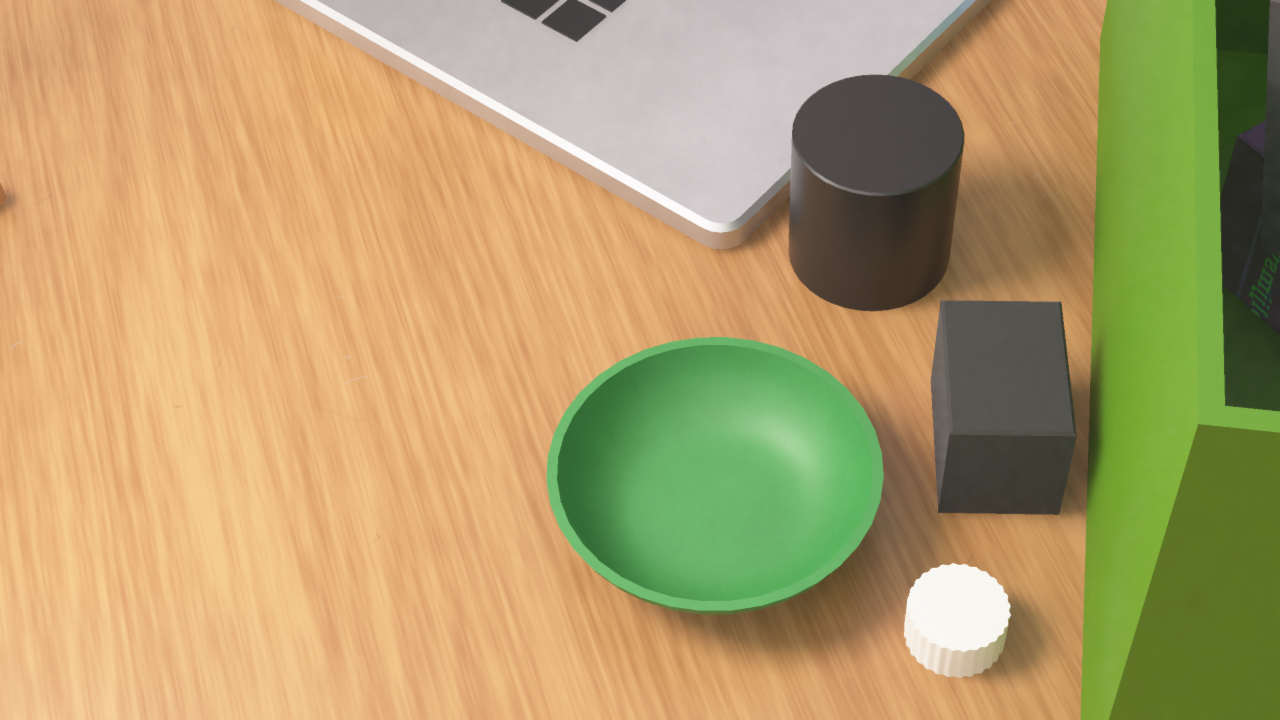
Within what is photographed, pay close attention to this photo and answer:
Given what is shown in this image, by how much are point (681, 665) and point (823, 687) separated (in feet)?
0.128

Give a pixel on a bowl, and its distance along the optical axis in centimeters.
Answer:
(714, 475), 57.6 centimeters

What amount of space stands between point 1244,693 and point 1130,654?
0.095ft

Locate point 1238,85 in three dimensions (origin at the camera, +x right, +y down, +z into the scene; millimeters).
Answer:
(203, -93, 671)

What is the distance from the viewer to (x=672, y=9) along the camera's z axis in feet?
2.270

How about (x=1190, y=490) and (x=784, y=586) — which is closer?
(x=1190, y=490)

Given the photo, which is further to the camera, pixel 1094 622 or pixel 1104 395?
pixel 1104 395

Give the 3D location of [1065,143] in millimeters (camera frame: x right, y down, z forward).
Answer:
(142, -72, 661)

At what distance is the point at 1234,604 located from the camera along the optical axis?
42.0 cm

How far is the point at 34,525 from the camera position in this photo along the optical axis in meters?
0.579

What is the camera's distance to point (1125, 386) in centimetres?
50.3

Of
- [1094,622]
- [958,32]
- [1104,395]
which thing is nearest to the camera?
[1094,622]

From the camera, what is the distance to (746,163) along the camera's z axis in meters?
0.644

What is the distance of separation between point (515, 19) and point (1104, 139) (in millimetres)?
206

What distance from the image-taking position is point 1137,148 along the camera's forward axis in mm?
534

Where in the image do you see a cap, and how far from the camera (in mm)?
(956, 620), 531 mm

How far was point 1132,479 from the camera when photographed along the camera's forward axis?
468mm

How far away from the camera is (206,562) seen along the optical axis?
0.568 meters
